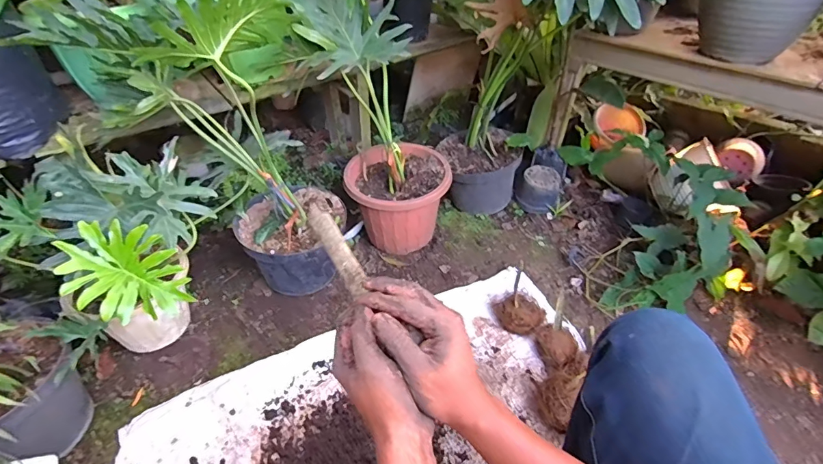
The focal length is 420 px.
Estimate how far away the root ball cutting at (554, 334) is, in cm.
92.4
